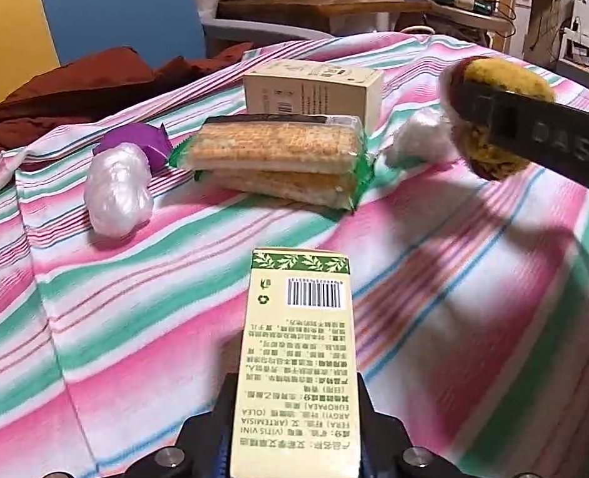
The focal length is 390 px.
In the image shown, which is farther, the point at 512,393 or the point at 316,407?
the point at 512,393

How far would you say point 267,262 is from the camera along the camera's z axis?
0.373ft

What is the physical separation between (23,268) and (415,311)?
0.211 metres

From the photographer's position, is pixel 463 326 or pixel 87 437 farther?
pixel 463 326

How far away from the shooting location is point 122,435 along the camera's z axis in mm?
113

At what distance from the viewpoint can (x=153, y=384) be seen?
130 millimetres

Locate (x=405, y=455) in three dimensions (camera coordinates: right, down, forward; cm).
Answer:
(2.5, 4.7, 7.2)

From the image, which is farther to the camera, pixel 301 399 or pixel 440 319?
pixel 440 319

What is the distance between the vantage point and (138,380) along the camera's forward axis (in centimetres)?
13.1

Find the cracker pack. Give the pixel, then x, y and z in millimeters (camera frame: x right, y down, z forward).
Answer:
[279, 155], at (-8, -44, 201)

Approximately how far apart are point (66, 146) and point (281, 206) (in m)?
0.221

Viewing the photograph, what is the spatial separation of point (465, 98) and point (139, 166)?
184mm

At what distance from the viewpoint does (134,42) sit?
783mm

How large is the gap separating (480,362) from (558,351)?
41mm

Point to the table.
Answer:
(151, 321)

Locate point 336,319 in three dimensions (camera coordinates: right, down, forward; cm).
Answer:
(1.1, 2.2, 10.1)

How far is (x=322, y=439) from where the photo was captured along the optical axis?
0.259 feet

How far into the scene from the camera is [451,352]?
13.6 cm

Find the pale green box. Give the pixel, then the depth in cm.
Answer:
(298, 364), 9.2 cm

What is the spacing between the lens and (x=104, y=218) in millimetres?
189
